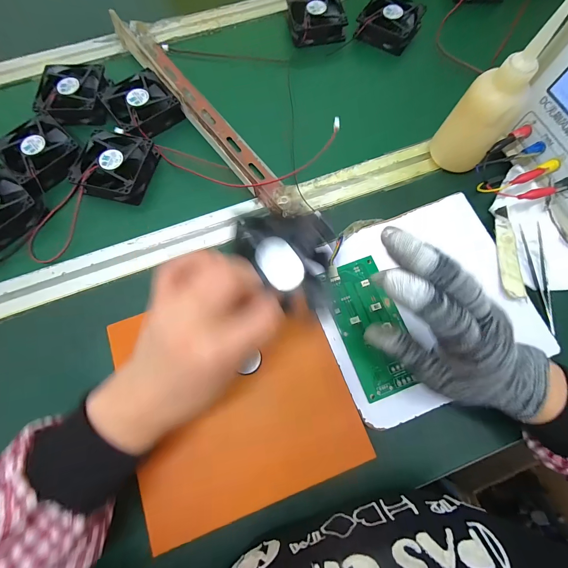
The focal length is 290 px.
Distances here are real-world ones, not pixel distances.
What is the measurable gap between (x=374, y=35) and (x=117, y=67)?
0.380 metres

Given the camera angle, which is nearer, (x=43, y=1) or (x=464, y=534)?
(x=464, y=534)

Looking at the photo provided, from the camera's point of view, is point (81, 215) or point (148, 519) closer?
point (148, 519)

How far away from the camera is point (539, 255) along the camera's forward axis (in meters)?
0.318

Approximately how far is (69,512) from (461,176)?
0.479 m

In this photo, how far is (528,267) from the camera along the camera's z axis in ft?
1.041

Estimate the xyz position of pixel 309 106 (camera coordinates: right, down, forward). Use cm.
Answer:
(4.5, -31.2, 51.0)

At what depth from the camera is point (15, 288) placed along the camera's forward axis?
326mm

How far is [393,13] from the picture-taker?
42.1 centimetres

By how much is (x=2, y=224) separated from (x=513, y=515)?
118.9cm

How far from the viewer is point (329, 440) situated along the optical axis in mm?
277

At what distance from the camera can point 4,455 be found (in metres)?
0.189

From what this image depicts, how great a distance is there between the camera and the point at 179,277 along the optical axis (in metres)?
0.191

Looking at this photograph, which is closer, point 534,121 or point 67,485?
point 67,485

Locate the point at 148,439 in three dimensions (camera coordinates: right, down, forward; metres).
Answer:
(-0.091, 0.104, 0.195)

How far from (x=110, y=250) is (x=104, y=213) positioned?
52mm

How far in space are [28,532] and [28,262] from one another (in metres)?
0.277

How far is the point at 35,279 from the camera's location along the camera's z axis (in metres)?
0.329

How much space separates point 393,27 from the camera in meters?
0.418

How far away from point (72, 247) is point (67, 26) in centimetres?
80.1

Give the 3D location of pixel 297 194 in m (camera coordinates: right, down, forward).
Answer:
(0.017, -0.108, 0.350)

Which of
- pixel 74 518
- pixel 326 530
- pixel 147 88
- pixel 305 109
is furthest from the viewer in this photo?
pixel 305 109

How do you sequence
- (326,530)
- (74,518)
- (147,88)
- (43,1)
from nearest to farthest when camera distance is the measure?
(74,518) < (326,530) < (147,88) < (43,1)
